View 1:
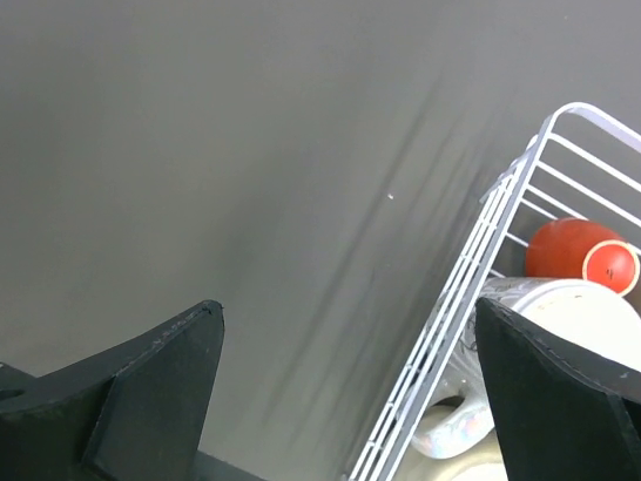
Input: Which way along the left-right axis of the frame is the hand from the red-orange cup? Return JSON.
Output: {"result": "left"}
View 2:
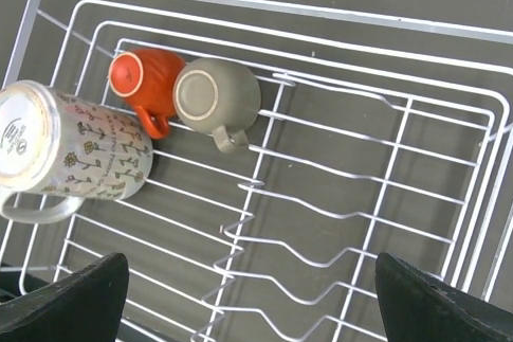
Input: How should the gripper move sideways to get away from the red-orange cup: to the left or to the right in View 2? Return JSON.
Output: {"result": "right"}
